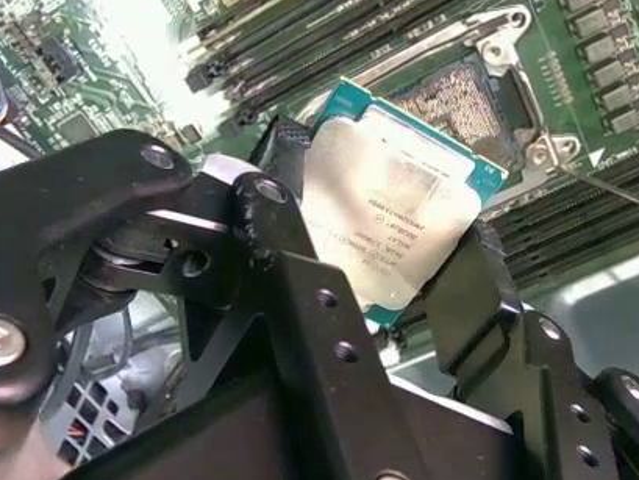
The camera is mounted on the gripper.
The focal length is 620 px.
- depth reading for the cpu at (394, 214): 15 cm
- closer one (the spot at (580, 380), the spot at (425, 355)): The spot at (580, 380)
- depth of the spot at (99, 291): 10 cm
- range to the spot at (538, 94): 24 cm
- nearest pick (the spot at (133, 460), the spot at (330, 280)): The spot at (133, 460)
